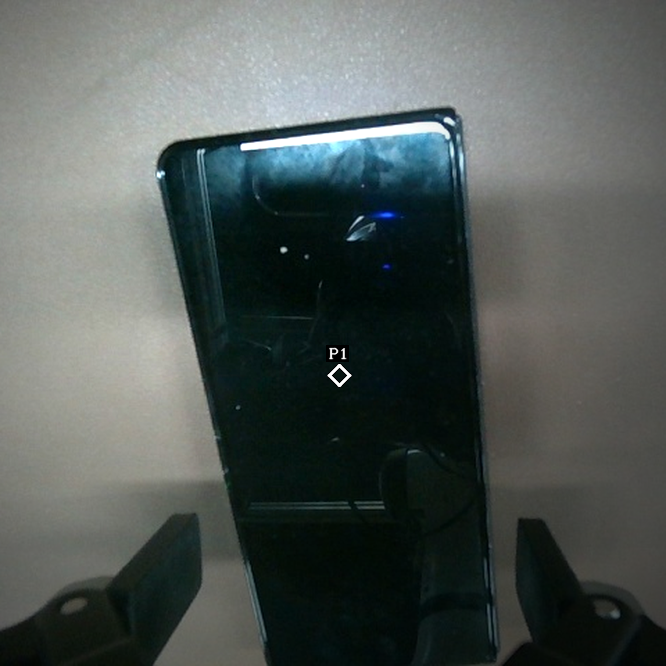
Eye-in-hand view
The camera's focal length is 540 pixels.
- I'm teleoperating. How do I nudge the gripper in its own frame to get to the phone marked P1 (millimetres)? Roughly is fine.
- left by 4 mm; up by 53 mm; back by 22 mm
